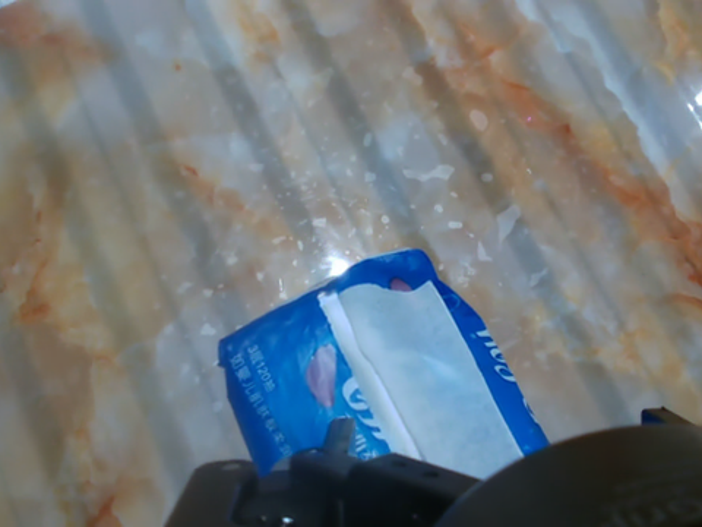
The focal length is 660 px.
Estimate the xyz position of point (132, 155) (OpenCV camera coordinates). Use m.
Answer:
(-0.102, -0.050, 0.316)

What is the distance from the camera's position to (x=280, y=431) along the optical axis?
0.237 meters

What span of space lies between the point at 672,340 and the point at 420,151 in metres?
0.147

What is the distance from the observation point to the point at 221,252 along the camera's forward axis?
1.005 ft

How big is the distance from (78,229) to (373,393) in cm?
16.3

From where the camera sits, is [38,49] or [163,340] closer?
[163,340]

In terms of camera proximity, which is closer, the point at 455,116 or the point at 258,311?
the point at 258,311

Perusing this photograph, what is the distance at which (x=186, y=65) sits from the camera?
32.6 cm

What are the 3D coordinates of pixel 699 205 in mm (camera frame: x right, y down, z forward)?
(169, -28, 314)

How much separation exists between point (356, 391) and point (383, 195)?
111 millimetres

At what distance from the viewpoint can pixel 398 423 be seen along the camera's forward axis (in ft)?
0.753

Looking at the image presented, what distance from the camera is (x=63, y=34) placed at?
1.077 feet

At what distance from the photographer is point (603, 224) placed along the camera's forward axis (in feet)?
1.022

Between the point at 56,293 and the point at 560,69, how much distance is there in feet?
0.860

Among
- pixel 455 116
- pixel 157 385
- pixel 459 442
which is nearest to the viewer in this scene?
pixel 459 442

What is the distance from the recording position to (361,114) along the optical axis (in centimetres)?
32.2

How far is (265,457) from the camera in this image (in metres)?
0.243
